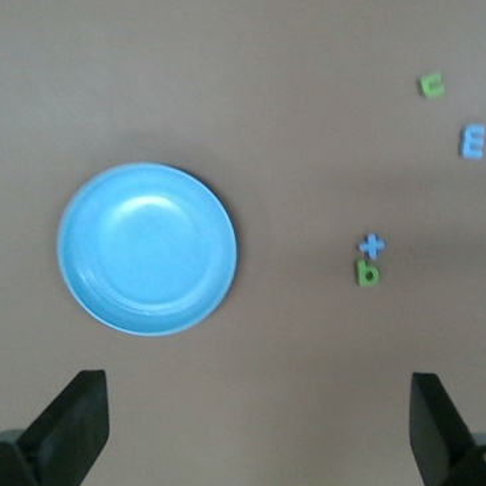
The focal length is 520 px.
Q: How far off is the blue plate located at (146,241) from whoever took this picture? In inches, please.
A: 23.7 in
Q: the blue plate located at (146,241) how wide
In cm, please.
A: 20.0 cm
